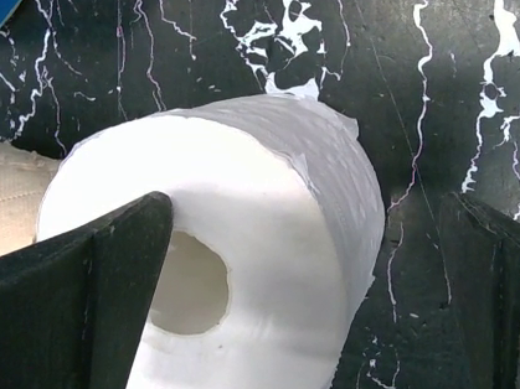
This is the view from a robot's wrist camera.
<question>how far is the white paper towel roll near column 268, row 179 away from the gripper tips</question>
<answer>The white paper towel roll near column 268, row 179 is 1.4 centimetres away.</answer>
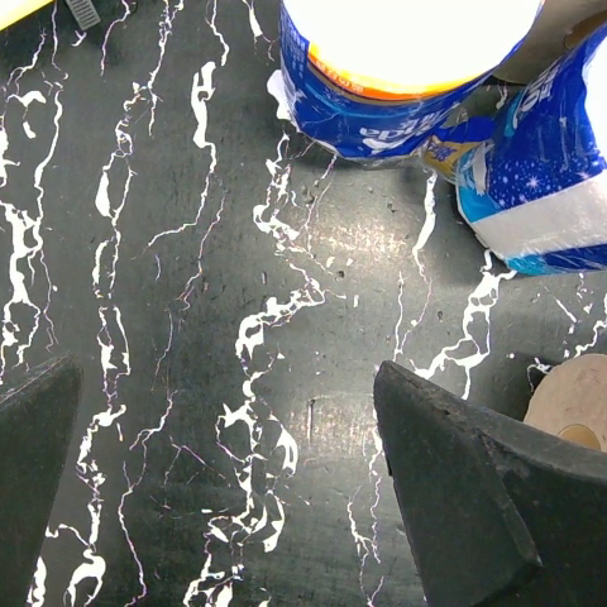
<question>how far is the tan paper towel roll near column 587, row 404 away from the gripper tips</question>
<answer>The tan paper towel roll near column 587, row 404 is 20.8 centimetres away.</answer>
